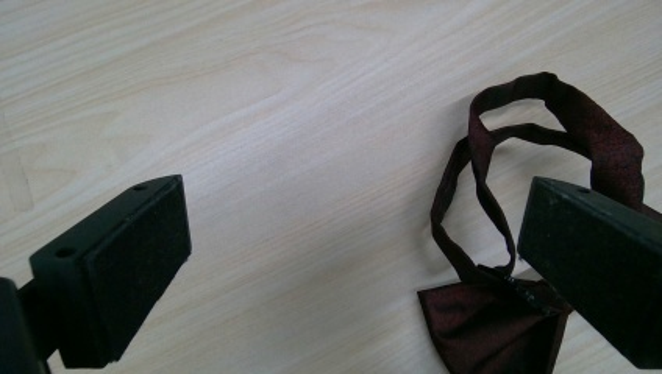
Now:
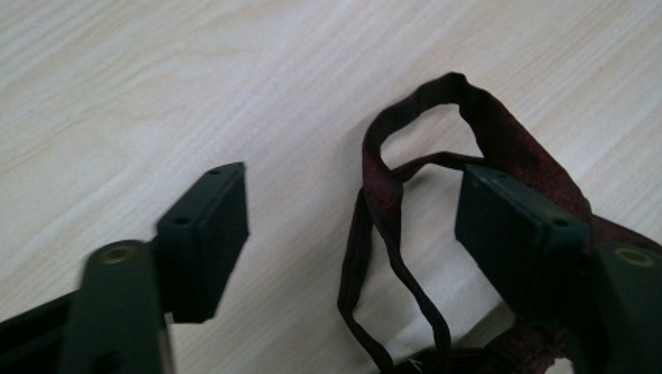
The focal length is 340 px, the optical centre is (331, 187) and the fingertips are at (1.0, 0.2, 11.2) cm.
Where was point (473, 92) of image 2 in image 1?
[562, 88]
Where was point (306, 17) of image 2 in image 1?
[435, 16]
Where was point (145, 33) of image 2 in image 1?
[313, 3]
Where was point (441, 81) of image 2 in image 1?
[535, 77]
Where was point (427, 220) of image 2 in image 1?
[502, 181]
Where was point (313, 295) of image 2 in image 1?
[405, 213]
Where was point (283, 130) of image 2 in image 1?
[402, 91]
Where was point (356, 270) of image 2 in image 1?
[445, 201]
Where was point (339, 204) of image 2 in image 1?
[436, 154]
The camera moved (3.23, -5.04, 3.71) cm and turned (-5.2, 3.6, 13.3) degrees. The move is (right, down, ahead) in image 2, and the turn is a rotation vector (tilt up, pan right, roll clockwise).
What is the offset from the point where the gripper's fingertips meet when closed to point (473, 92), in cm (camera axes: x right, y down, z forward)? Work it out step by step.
Same point in image 1: (562, 88)
Lens distortion: small
Without the rotation = (562, 88) rotated by (5.2, -3.6, -13.3) degrees = (508, 9)
Parallax in y = 9 - 92 = -83 px
Pixels from centre = 9 - 187 = -178 px
Depth = (focal length × move down - pixels from centre × move ahead) / parallax = (340 × (-5.04) - (-178) × 3.71) / (-83) = (-1713.6 - (-660.38)) / (-83) = -1053.22 / (-83) = 12.7 cm
Right of the camera = (x - centre x) × depth / focal length = (473 - 331) × 12.7 / 340 = 5.3 cm
Down from the camera = (y - centre y) × depth / focal length = (92 - 187) × 12.7 / 340 = -3.5 cm
Offset = (right, down, depth) - fingertips = (5.3, -3.5, 12.7) - (1.0, 0.2, 11.2) = (4.3, -3.7, 1.5) cm
Between the fingers? no
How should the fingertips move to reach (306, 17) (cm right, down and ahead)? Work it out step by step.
Same point in image 1: (435, 16)
Lens distortion: small
Without the rotation = (435, 16) rotated by (5.2, -3.6, -13.3) degrees = (370, -40)
Parallax in x = 370 - 306 = 64 px
Pixels from centre = 370 - 331 = 39 px
Depth = (focal length × move right - pixels from centre × move ahead) / parallax = (340 × 3.23 - 39 × 3.71) / 64 = (1098.2 - 144.69) / 64 = 953.51 / 64 = 14.9 cm
Right of the camera = (x - centre x) × depth / focal length = (306 - 331) × 14.9 / 340 = -1.1 cm
Down from the camera = (y - centre y) × depth / focal length = (17 - 187) × 14.9 / 340 = -7.5 cm
Offset = (right, down, depth) - fingertips = (-1.1, -7.5, 14.9) - (1.0, 0.2, 11.2) = (-2.1, -7.7, 3.7) cm
Between the fingers? no
